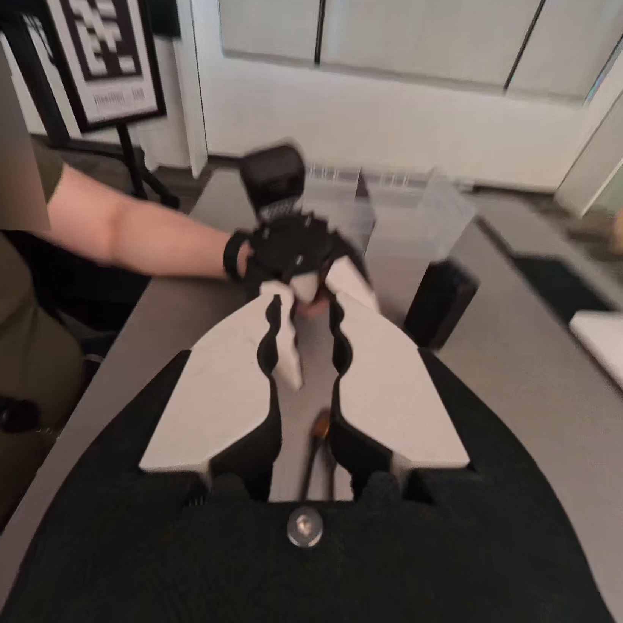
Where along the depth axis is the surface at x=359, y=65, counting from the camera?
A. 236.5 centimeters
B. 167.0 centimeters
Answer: A. 236.5 centimeters
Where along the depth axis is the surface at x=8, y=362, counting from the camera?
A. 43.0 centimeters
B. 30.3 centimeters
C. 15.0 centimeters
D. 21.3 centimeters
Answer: B. 30.3 centimeters
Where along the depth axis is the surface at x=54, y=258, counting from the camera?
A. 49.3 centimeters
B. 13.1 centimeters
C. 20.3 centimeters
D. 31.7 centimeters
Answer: A. 49.3 centimeters
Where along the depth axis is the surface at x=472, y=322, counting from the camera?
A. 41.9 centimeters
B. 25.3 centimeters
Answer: A. 41.9 centimeters
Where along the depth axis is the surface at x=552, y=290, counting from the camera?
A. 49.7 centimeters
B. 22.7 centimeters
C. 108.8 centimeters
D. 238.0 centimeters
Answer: A. 49.7 centimeters
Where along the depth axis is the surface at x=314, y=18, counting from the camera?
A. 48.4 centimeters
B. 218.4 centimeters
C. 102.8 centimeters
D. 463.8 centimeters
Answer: B. 218.4 centimeters
